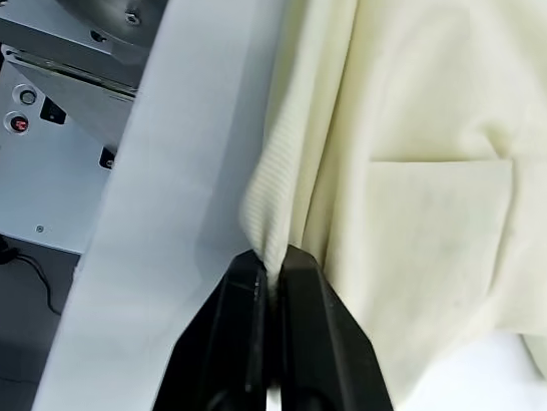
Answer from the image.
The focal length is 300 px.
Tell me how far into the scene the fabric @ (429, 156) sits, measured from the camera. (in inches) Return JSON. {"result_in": 4.3}
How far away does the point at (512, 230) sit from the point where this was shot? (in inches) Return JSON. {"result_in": 4.7}
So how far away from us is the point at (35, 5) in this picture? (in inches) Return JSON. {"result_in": 8.5}
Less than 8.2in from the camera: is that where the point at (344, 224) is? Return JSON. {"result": true}
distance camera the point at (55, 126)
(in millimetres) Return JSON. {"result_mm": 593}
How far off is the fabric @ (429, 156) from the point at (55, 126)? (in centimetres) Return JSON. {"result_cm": 68.3}
